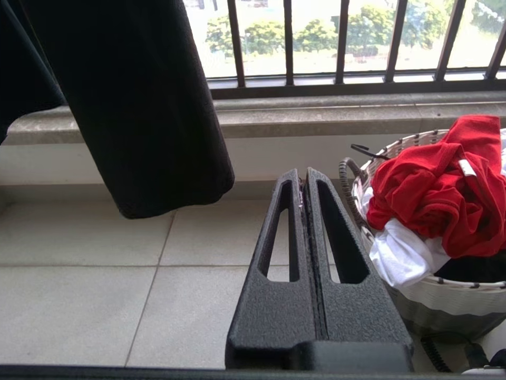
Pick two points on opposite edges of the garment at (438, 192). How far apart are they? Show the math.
True size ~ 16.3 cm
Opposite edges: (428, 145), (452, 257)
Size in the image = sqrt((452 - 428)**2 + (257 - 145)**2) = 115 px
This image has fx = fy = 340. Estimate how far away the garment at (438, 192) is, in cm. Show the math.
Distance from the camera = focal length * true size / size in the image = 340 * 16.3 / 115 = 48.2 cm
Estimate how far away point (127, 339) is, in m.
0.77
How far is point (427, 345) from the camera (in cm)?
67.1
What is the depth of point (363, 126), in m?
0.86
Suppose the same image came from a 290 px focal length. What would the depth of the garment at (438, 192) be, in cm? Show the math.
Distance from the camera = focal length * true size / size in the image = 290 * 16.3 / 115 = 41.1 cm
